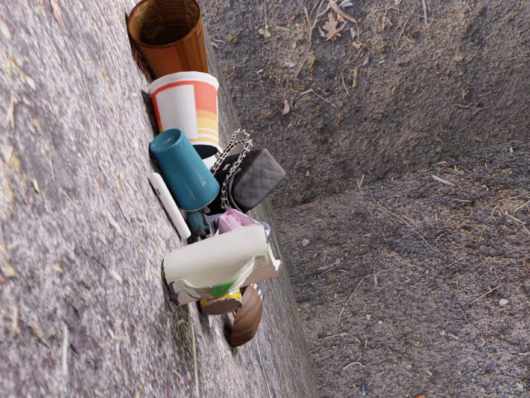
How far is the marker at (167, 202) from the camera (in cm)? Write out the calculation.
Opposite edges: (152, 172), (187, 238)
Physical span parallel to the image plane ≈ 11.4 cm
Apparent span = sqrt((187 - 152)^2 + (238 - 172)^2) = 75 px
Focal length ≈ 550 px
Depth = focal length * physical span / apparent span = 550 * 11.4 / 75 = 83.6 cm
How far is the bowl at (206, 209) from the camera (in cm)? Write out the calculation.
Opposite edges: (210, 156), (210, 223)
Physical span parallel to the image plane ≈ 13.2 cm
Apparent span = 223 - 156 = 67 px
Depth = focal length * physical span / apparent span = 550 * 13.2 / 67 = 108.4 cm
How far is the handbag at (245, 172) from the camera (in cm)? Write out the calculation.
Opposite edges: (265, 148), (206, 213)
Physical span parallel to the image plane ≈ 15.4 cm
Apparent span = sqrt((265 - 206)^2 + (213 - 148)^2) = 88 px
Depth = focal length * physical span / apparent span = 550 * 15.4 / 88 = 96.2 cm
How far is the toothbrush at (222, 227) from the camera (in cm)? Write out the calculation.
Opposite edges: (222, 214), (222, 233)
Physical span parallel to the image plane ≈ 3.8 cm
Apparent span = 233 - 214 = 19 px
Depth = focal length * physical span / apparent span = 550 * 3.8 / 19 = 110.0 cm
